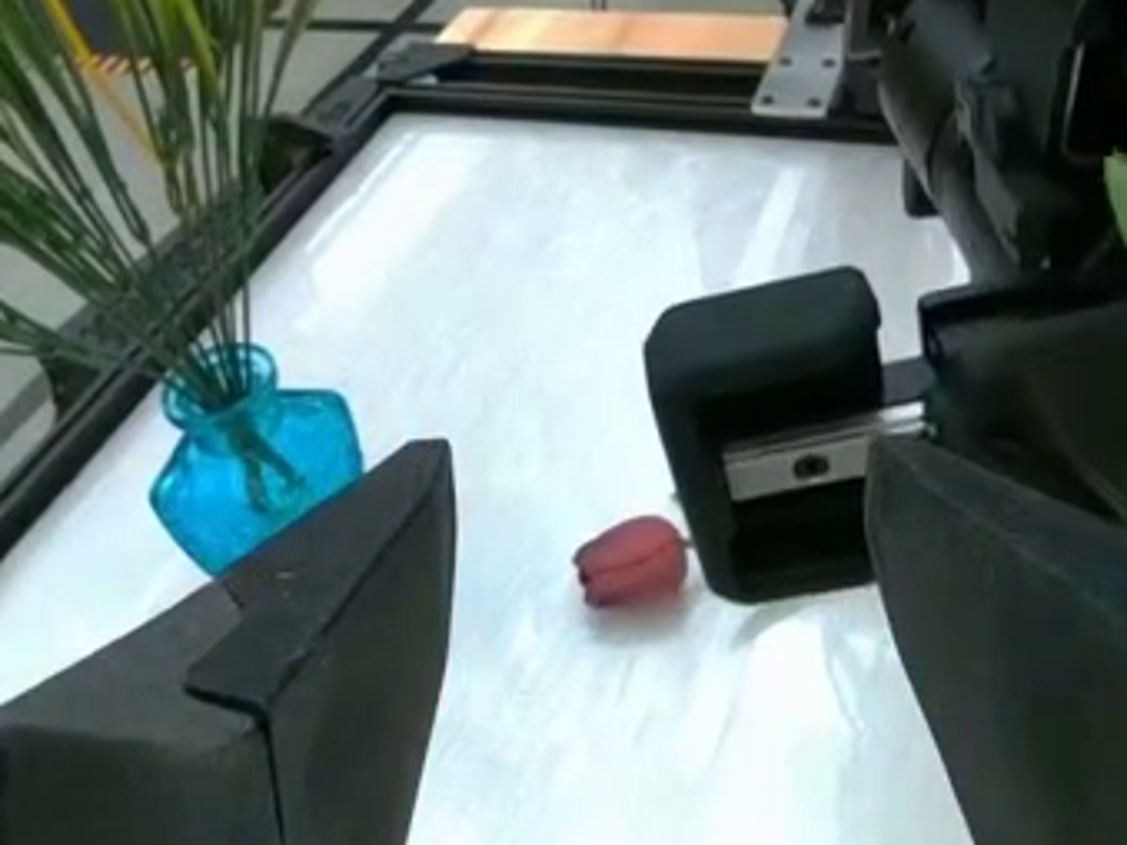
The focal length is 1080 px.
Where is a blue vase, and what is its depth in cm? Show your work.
Location: (267, 450)
Opposite edges: (154, 504), (321, 390)
Apparent size = sqrt((321 - 154)^2 + (504 - 390)^2) = 202 px
True size ≈ 8.2 cm
Distance = focal length * true size / apparent size = 1080 * 8.2 / 202 = 43.8 cm
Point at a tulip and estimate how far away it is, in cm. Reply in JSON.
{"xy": [629, 563], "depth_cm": 45.2}
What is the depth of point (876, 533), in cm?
10.3
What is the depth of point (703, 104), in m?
0.758
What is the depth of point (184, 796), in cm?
5.0
